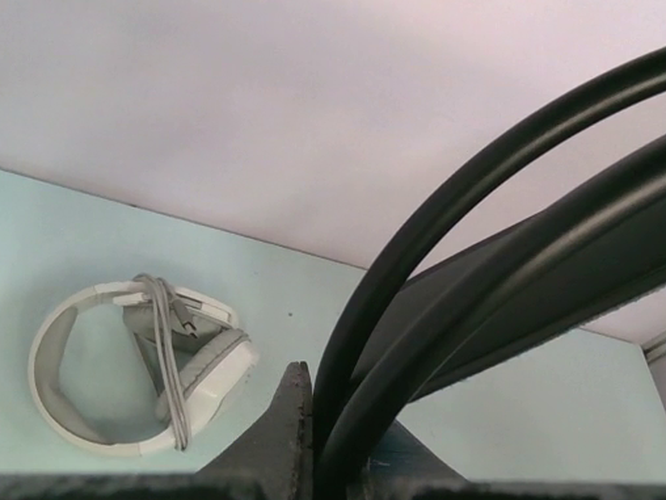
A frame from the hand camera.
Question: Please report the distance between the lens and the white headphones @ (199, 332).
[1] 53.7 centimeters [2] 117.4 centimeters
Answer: [1] 53.7 centimeters

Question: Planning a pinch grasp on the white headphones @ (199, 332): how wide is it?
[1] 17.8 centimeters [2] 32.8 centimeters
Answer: [1] 17.8 centimeters

